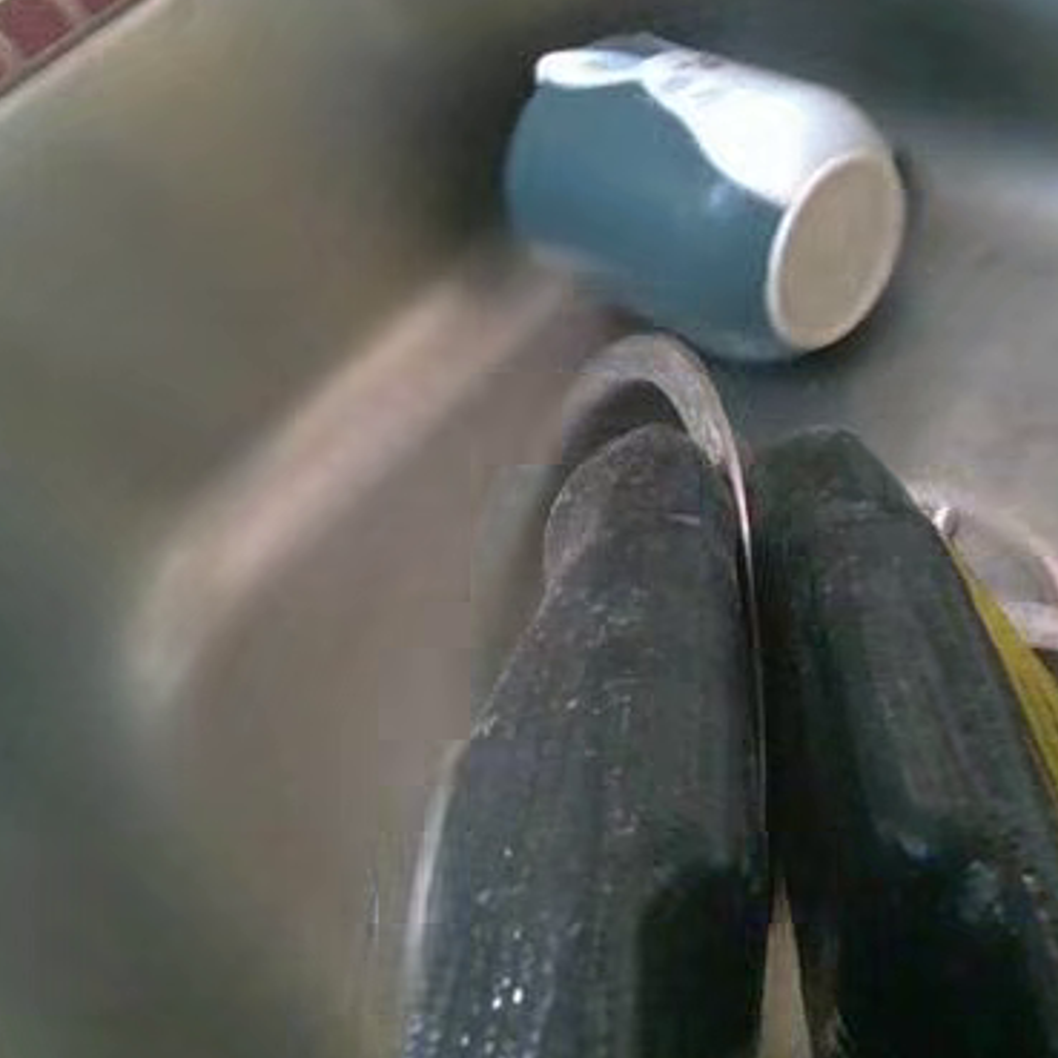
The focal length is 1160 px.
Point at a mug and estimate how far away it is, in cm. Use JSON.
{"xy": [721, 190], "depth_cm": 29.3}
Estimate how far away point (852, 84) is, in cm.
34.3
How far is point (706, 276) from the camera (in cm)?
30.1
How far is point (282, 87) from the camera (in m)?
0.317
